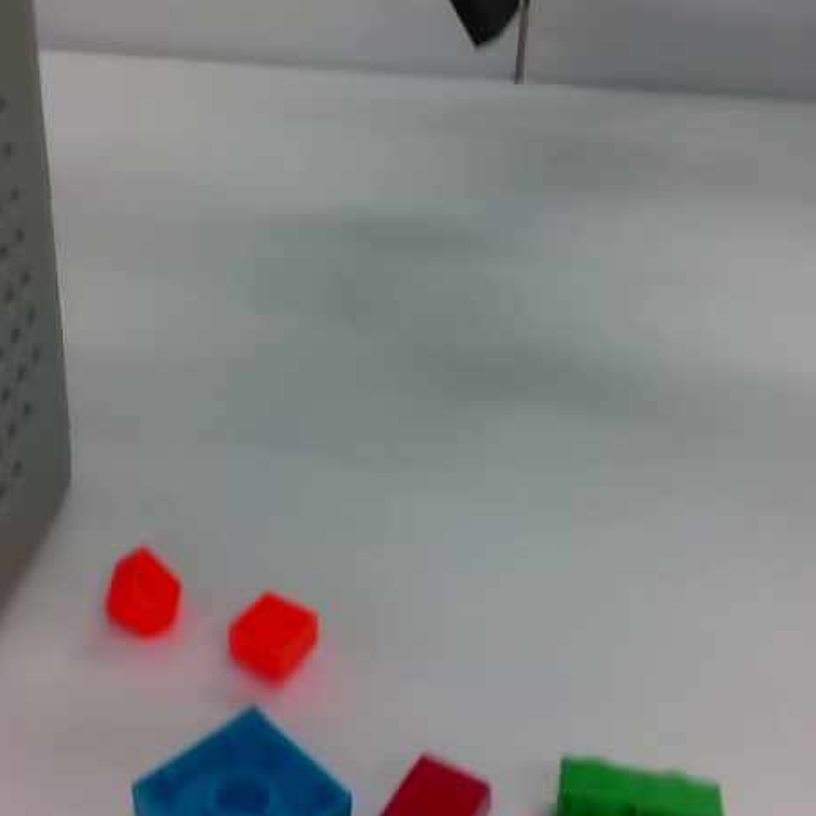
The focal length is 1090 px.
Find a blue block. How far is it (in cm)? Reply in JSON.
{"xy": [243, 779], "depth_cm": 22.3}
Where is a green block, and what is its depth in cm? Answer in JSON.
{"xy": [603, 795], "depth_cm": 21.7}
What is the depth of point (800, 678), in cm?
26.5
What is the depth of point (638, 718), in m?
0.254
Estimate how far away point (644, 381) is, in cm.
39.0
